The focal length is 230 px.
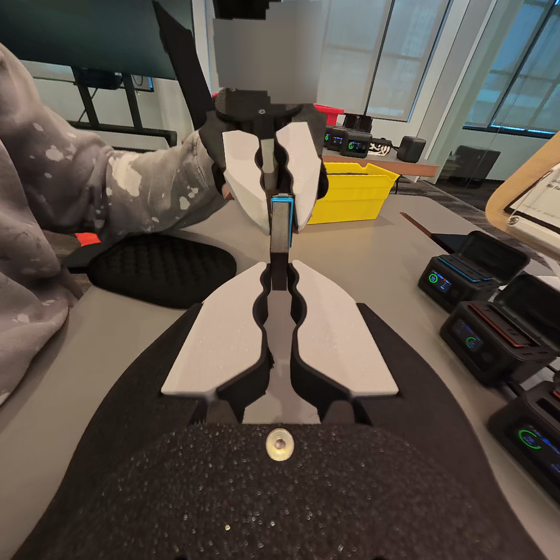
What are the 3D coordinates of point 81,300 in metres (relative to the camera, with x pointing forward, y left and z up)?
(0.274, 0.232, -0.024)

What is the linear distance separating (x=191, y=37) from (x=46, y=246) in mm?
1359

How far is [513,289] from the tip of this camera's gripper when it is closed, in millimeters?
272

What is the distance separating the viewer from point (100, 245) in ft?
1.306

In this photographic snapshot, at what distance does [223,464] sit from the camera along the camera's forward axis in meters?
0.047

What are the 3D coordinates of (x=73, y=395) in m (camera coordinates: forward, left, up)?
(0.193, 0.170, -0.094)

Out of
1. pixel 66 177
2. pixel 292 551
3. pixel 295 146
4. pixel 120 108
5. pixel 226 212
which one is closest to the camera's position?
pixel 292 551

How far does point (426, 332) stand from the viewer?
0.285m

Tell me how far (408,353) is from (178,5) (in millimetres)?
2926

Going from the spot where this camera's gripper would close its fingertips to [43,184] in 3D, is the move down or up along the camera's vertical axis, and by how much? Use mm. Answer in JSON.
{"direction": "up", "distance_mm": 101}

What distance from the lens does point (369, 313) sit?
90 millimetres

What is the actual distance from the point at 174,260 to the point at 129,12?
8.961 ft

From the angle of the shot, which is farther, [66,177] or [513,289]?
[66,177]

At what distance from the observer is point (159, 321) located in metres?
0.261

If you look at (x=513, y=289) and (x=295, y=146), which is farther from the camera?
(x=513, y=289)

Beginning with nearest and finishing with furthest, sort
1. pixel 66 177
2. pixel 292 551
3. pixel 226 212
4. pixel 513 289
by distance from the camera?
pixel 292 551, pixel 513 289, pixel 66 177, pixel 226 212

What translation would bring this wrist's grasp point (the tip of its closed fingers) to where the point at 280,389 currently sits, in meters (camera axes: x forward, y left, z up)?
(0.069, 0.000, -0.108)

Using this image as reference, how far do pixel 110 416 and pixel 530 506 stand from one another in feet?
0.884

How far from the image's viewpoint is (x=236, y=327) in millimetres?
84

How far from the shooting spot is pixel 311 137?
0.570 feet

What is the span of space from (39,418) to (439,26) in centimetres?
497.9

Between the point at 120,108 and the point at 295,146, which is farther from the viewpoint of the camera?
the point at 120,108

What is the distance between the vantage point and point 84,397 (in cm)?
19.2

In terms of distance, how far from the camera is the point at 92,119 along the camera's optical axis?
2.228 m

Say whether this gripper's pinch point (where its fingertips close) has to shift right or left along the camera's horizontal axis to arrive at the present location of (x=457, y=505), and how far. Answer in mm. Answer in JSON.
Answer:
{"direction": "right", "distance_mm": 31}

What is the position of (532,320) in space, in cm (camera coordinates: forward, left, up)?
(23.6, -25.4, -4.1)

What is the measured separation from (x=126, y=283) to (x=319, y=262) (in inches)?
10.80
